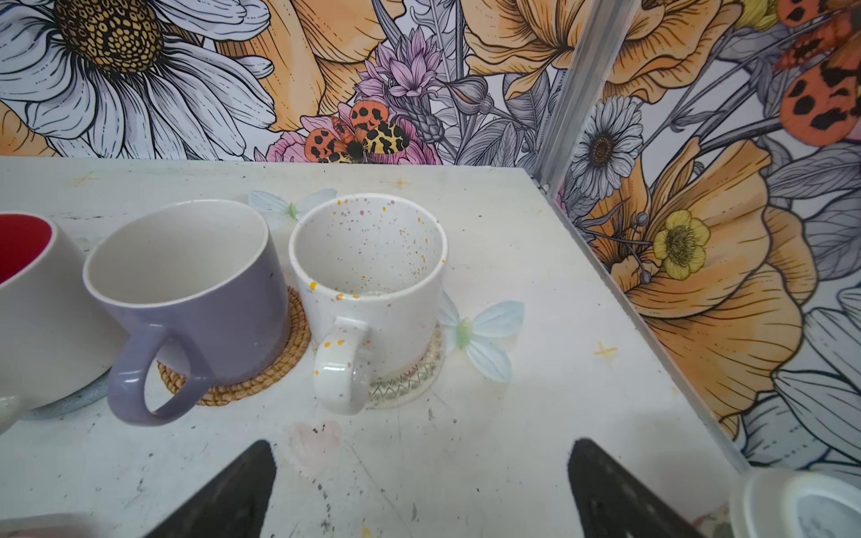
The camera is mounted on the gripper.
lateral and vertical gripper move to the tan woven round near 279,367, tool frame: left 4.2 inches, down 2.5 inches
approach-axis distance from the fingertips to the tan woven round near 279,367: 4.2 inches
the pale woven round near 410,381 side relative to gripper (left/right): left
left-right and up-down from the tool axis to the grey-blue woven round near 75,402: left 8.8 inches, down 2.4 inches
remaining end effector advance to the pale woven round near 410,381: 4.1 inches
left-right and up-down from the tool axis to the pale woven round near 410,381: left 0.4 inches, down 2.8 inches
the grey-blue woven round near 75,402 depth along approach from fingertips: 2.9 inches
